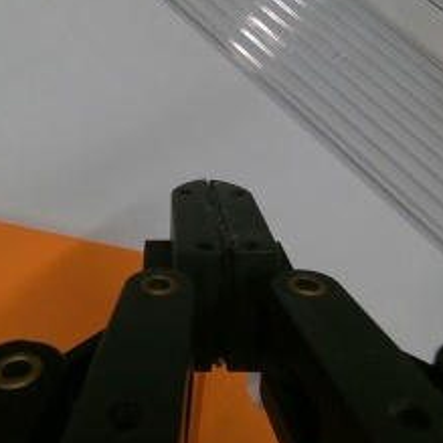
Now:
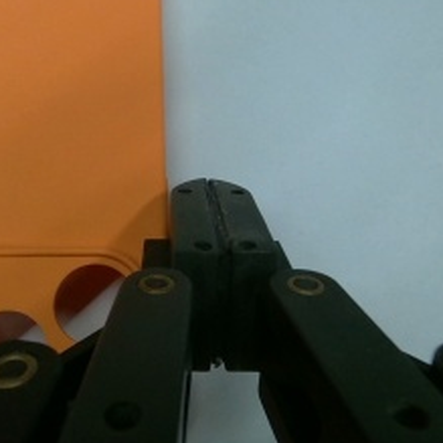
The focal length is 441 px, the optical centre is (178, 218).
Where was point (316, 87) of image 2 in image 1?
out of view
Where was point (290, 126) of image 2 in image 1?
out of view
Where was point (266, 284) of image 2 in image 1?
on the gripper
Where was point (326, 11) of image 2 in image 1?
out of view
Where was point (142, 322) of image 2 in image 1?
on the gripper
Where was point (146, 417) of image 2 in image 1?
on the gripper
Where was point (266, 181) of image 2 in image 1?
out of view
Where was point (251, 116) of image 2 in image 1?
out of view
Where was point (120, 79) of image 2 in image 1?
out of view
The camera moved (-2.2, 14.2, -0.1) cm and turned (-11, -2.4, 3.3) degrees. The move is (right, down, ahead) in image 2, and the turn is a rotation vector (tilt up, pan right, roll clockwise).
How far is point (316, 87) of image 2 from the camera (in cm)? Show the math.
In image 1: out of view, so can't triangulate
Estimated depth: about 12.9 cm
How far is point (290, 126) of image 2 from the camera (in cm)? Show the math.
In image 1: out of view, so can't triangulate
Estimated depth: about 12.5 cm
